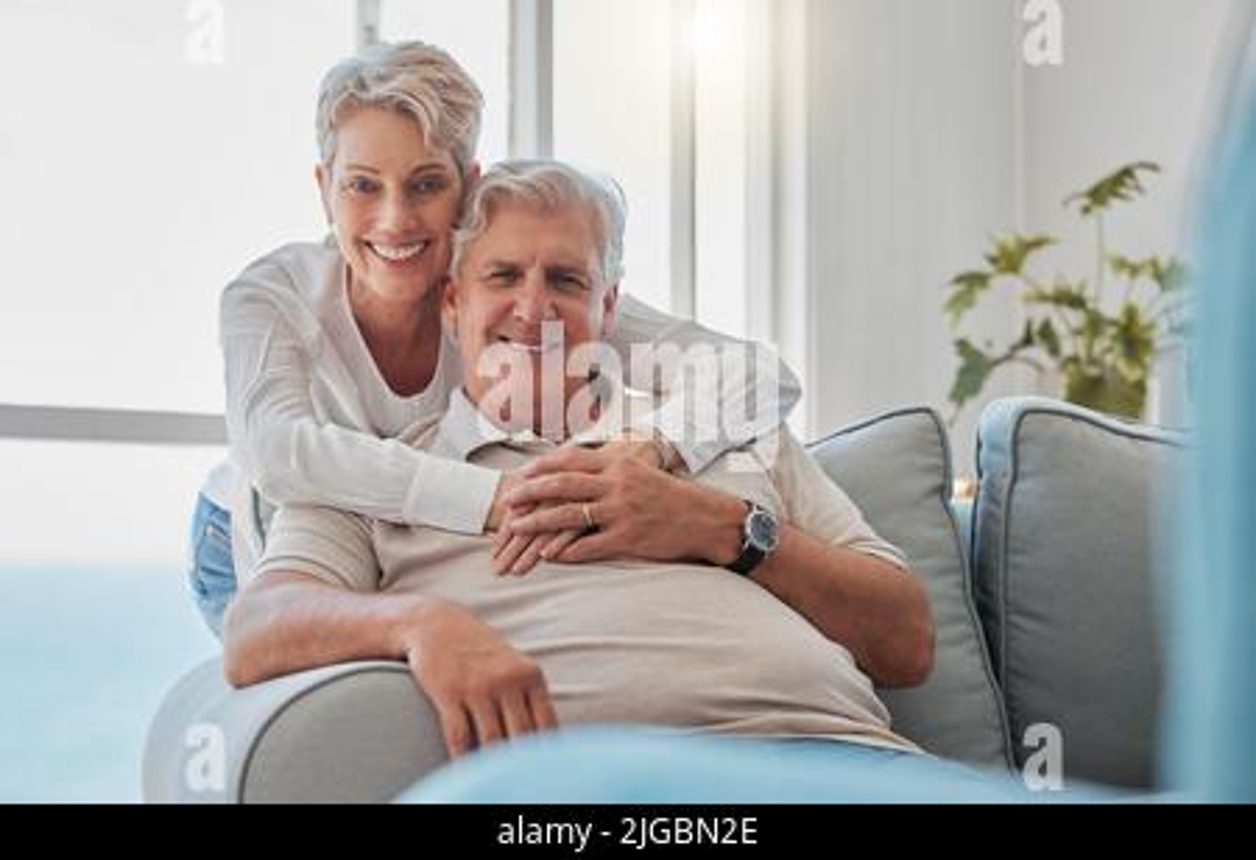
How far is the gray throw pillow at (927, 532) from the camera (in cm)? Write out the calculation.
Edge pixels: (875, 416), (977, 765)
Real size ≈ 33.6 cm
Size in the image = √((977 - 875)² + (765 - 416)²) = 364 px
Focal length ≈ 3040 px
Depth = focal length × real size / size in the image = 3040 × 33.6 / 364 = 280.6 cm
